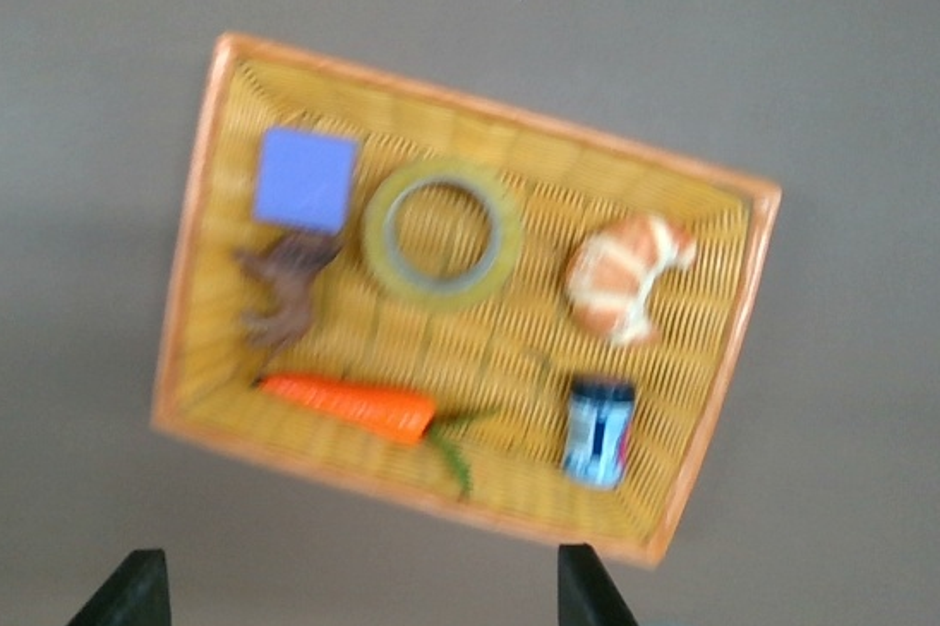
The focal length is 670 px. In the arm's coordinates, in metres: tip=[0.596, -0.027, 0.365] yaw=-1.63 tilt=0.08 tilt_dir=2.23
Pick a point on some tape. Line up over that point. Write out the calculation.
Tape: pixel (436, 294)
Spot straight below the gripper: (420, 310)
Gap right in the image ≈ 0.013 m
Gap up in the image ≈ 0.015 m
Image right, in the arm's axes = (cos(yaw), sin(yaw)) = (cos(-1.63), sin(-1.63)) = (-0.059, -0.998)
Image up, in the arm's axes = (-sin(yaw), cos(yaw)) = (0.998, -0.059)
Move = gap right · image right + gap up · image up = 0.013 · (-0.059, -0.998) + 0.015 · (0.998, -0.059) = (0.014, -0.014) m
Target = tip + move = (0.596, -0.027) + (0.014, -0.014) = (0.610, -0.041) m
Length of the move = √(0.014² + (-0.014)²) = 0.01980 m
Lined up already (within 0.02 m)? 0.01980 < 0.02, so yes
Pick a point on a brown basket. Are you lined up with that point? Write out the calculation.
Brown basket: pixel (505, 354)
Spot straight below the gripper: (420, 310)
Gap right in the image ≈ 0.067 m
Gap up in the image ≈ -0.036 m
Image right, in the arm's axes = (cos(yaw), sin(yaw)) = (cos(-1.63), sin(-1.63)) = (-0.059, -0.998)
Image up, in the arm's axes = (-sin(yaw), cos(yaw)) = (0.998, -0.059)
Move = gap right · image right + gap up · image up = 0.067 · (-0.059, -0.998) + (-0.036) · (0.998, -0.059) = (-0.040, -0.065) m
Target = tip + move = (0.596, -0.027) + (-0.040, -0.065) = (0.556, -0.092) m
Length of the move = √((-0.040)² + (-0.065)²) = 0.076 m
Lined up (within 0.02 m)? 0.076 ≥ 0.02, so no
